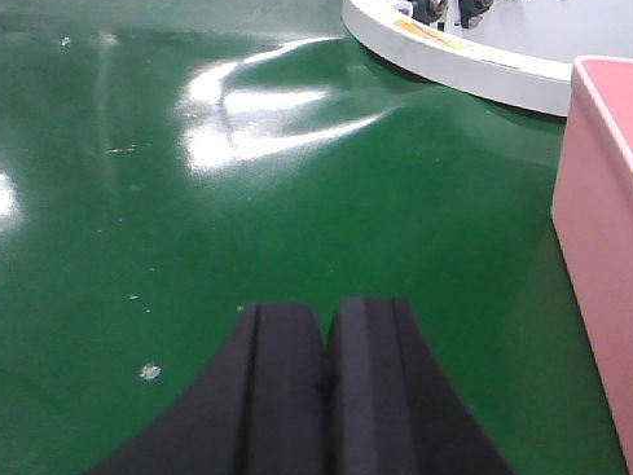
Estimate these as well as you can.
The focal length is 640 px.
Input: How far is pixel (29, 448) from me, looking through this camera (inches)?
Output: about 10.3 inches
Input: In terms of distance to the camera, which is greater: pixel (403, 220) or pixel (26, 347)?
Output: pixel (403, 220)
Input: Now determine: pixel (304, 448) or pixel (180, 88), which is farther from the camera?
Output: pixel (180, 88)
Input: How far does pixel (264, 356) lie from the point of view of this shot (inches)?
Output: about 4.0 inches
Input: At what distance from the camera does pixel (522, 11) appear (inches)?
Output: about 39.5 inches
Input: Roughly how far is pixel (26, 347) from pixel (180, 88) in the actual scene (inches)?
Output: about 11.8 inches
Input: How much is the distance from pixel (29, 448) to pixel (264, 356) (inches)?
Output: about 7.9 inches
